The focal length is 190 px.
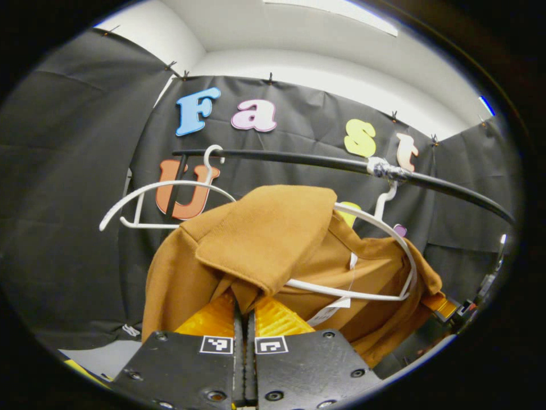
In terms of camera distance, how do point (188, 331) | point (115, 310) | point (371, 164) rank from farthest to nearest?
point (115, 310) > point (371, 164) > point (188, 331)

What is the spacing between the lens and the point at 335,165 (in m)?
0.228

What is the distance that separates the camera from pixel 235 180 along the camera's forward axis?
74.9 centimetres

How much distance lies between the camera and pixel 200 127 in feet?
2.478

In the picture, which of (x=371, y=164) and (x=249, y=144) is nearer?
(x=371, y=164)

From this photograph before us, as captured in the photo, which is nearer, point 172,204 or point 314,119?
point 172,204

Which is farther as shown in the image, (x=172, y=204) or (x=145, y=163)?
(x=145, y=163)

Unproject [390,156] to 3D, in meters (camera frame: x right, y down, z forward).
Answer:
(0.590, -0.266, 0.734)

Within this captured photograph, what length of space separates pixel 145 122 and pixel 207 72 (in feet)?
1.780

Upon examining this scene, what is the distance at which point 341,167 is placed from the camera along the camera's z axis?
22.4cm

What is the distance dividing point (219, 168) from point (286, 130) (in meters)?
0.364

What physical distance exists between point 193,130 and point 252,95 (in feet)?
1.232

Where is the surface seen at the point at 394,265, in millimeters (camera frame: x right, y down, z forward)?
(182, 96, 207)

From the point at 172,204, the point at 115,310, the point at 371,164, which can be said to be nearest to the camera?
the point at 371,164

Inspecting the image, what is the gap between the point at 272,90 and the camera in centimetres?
80.0

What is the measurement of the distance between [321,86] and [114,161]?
1167mm

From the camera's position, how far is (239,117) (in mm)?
772

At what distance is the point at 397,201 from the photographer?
2.427ft

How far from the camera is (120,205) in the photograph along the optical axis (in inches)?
6.69

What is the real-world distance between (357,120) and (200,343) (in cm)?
101.3

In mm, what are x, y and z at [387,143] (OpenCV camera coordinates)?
(595, -349, 747)

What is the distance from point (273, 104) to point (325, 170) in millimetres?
452

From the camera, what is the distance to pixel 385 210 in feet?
2.425
